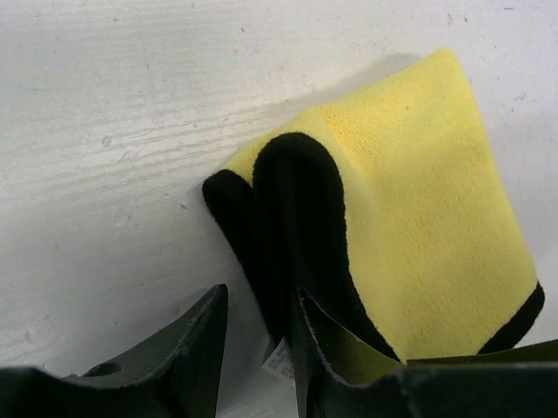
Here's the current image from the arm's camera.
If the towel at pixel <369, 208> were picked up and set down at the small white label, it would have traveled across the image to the left.
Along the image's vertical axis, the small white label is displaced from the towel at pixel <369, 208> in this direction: down.
